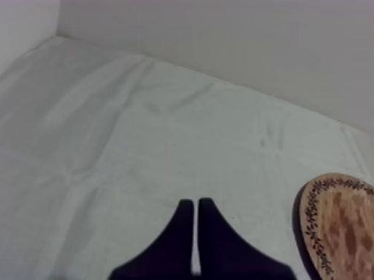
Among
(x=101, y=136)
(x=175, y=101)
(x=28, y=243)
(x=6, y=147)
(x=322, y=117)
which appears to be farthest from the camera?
(x=322, y=117)

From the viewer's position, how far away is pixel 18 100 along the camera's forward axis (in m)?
0.431

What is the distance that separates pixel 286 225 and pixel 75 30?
2.112 feet

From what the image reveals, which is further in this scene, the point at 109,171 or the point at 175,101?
the point at 175,101

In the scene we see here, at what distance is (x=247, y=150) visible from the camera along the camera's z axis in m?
0.474

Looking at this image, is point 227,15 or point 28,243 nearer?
point 28,243

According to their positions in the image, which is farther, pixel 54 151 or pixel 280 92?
pixel 280 92

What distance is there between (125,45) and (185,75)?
0.169 m

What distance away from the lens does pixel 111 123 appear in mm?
445

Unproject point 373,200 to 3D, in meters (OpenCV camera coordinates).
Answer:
(0.336, 0.109, 0.433)

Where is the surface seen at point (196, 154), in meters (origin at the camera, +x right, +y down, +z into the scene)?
(0.015, 0.023, 0.433)

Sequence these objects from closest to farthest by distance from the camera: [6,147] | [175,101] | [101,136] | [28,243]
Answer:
[28,243] < [6,147] < [101,136] < [175,101]

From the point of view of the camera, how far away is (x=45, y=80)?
0.491 metres

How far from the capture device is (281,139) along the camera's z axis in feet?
1.732

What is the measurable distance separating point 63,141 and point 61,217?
130 mm

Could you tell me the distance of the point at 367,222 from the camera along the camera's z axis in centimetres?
38.2

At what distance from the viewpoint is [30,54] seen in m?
0.555

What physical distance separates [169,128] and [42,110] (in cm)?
21.4

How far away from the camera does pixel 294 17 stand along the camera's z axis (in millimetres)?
566

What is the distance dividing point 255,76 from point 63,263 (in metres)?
0.567

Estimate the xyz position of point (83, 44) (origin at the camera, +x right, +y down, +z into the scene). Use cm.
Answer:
(-25.2, -23.3, 64.3)

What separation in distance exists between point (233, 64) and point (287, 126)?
0.195 metres

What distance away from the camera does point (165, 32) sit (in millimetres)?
631
